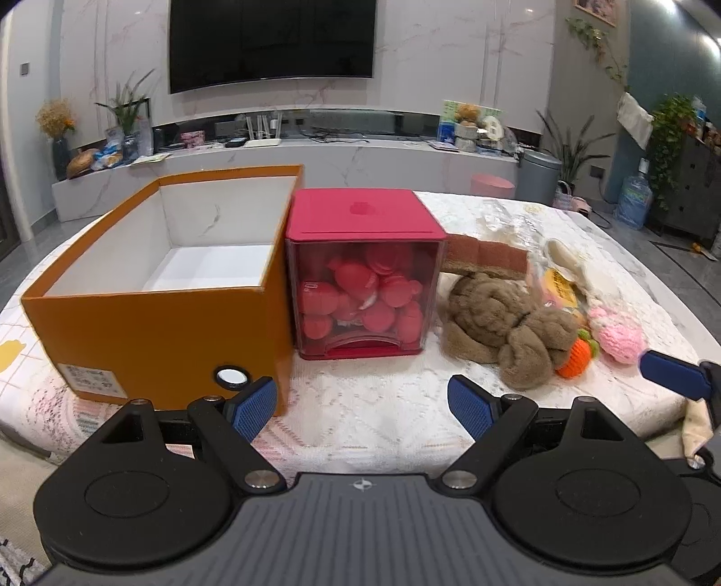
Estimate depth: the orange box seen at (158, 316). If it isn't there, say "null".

183 mm

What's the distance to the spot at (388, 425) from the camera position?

255 mm

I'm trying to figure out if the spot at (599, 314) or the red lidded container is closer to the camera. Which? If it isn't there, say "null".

The red lidded container

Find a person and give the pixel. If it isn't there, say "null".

null

